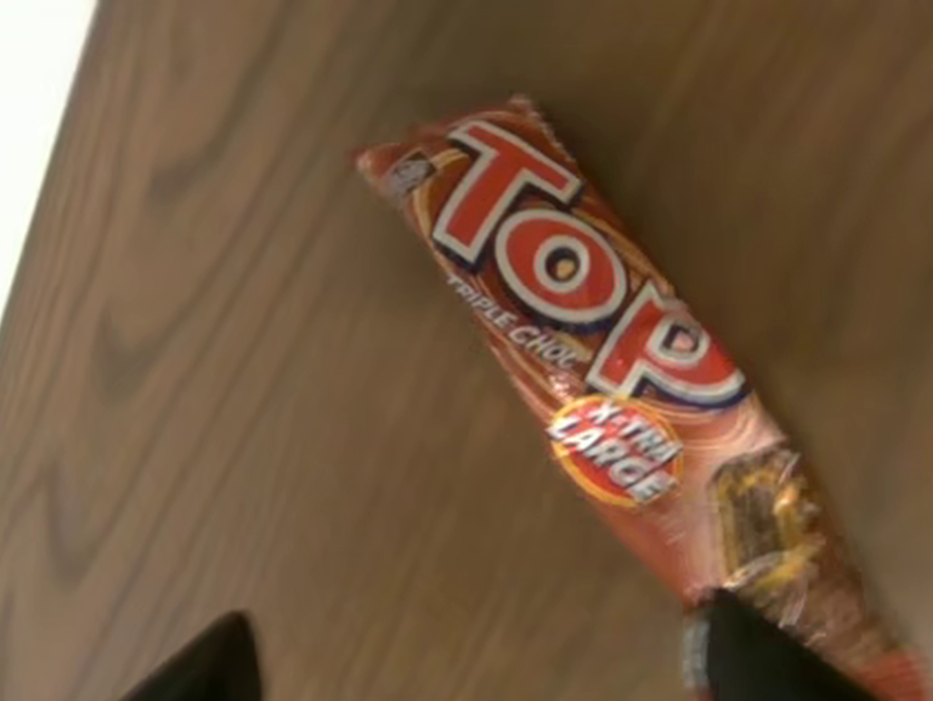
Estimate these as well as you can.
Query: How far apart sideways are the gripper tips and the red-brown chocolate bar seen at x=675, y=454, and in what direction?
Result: The side-to-side move that centers the gripper on the red-brown chocolate bar seen at x=675, y=454 is 4.9cm right.
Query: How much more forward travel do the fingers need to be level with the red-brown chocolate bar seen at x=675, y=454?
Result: Measured along the approach axis, the fingertips are short of the red-brown chocolate bar seen at x=675, y=454 by 7.6cm.
